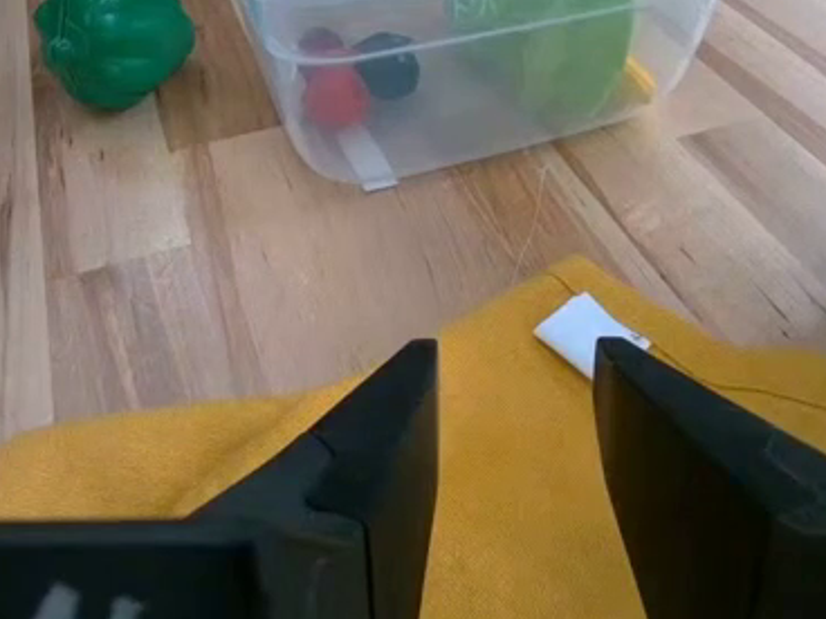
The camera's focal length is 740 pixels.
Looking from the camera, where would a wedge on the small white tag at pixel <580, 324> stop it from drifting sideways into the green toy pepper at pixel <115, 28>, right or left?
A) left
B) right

A)

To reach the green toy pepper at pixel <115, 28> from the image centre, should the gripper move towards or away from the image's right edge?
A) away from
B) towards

A)

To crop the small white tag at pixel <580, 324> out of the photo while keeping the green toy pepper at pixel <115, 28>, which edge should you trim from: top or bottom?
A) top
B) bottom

B)

